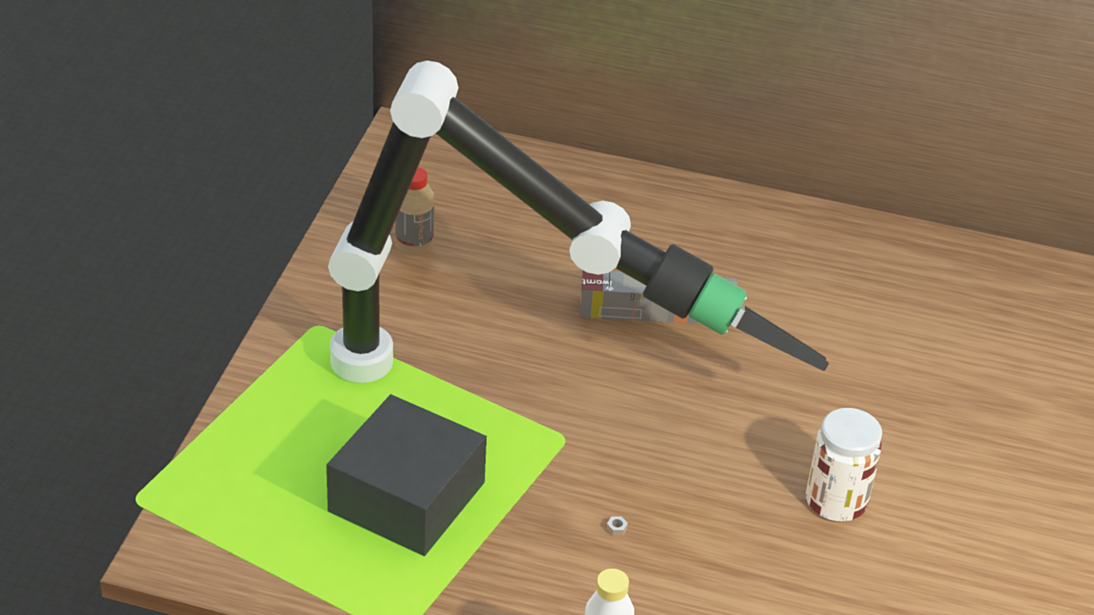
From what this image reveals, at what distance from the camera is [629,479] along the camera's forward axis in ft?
7.269

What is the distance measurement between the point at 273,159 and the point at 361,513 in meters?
1.797

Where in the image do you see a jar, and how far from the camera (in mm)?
(844, 464), 2119 mm

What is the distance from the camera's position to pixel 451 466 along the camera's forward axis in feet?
6.928

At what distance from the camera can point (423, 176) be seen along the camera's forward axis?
2425 mm

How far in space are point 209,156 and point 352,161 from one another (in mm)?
1262

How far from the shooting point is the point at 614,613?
191.9 cm

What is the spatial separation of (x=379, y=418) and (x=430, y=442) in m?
0.066

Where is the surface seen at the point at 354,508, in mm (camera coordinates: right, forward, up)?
(-206, 2126, -215)

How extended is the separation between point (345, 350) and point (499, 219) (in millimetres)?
343

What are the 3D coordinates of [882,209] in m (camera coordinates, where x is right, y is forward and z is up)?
(0.437, 2.596, 0.128)

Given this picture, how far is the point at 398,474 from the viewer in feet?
6.888

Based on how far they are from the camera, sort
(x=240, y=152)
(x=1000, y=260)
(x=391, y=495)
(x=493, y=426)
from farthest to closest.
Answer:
1. (x=240, y=152)
2. (x=1000, y=260)
3. (x=493, y=426)
4. (x=391, y=495)

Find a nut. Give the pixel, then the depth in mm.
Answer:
(616, 522), 2161 mm

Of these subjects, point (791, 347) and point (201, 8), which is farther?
point (201, 8)

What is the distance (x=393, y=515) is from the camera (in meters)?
2.098

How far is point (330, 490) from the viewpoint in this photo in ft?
6.986

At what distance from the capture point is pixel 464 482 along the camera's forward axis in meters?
2.140

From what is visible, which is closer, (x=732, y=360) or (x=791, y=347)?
(x=791, y=347)
